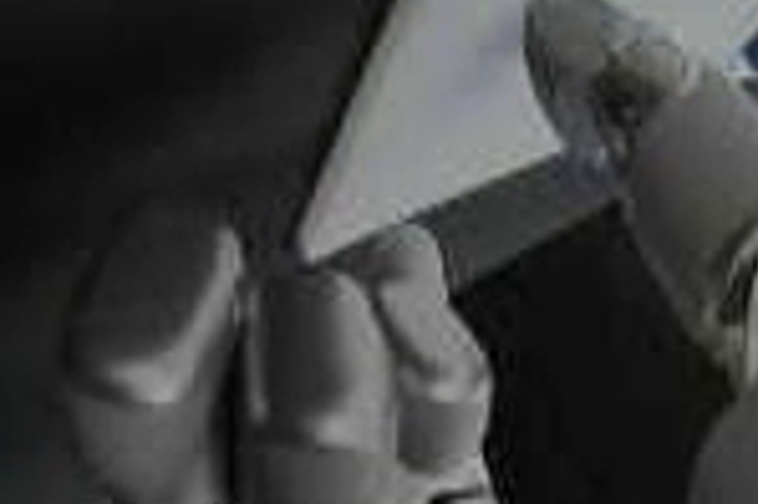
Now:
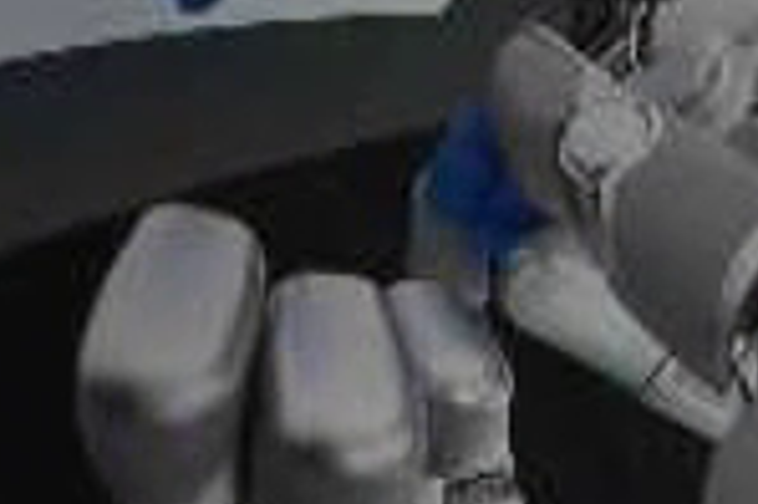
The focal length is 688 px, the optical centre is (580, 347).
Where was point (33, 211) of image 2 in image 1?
[553, 216]
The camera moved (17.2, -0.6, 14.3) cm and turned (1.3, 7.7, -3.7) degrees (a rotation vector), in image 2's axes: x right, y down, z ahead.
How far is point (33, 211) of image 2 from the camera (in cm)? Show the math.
In image 1: (553, 216)
Lens distortion: too large to triangulate
Estimated depth ≈ 23.8 cm
